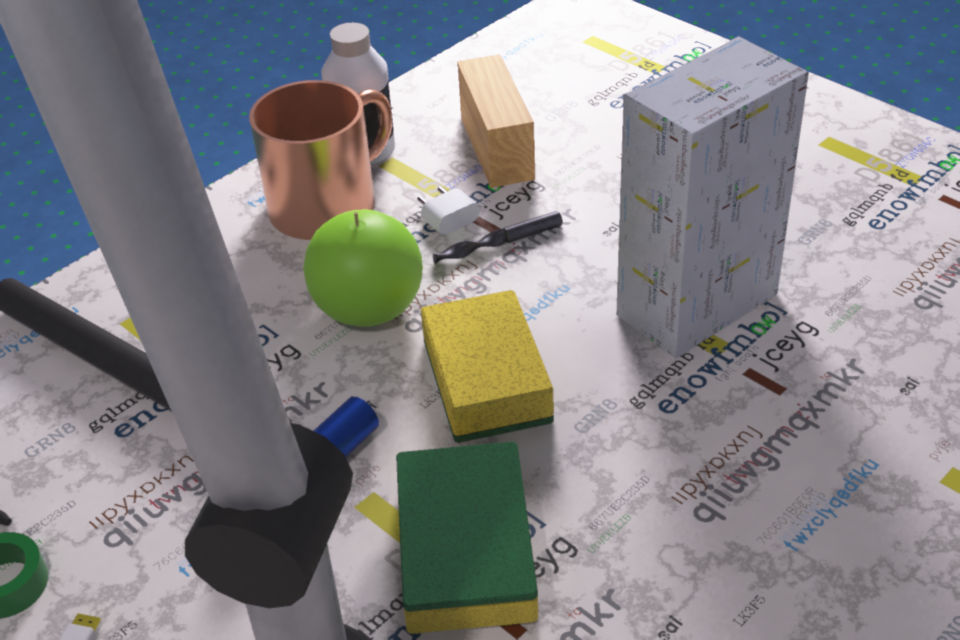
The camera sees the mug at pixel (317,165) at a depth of 95 centimetres.
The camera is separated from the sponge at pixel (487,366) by 84 centimetres.
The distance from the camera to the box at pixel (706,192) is 80 centimetres.
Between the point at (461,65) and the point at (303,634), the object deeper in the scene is the point at (461,65).
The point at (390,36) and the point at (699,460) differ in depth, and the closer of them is the point at (699,460).
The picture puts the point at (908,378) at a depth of 86 centimetres.
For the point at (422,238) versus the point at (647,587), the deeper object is the point at (422,238).
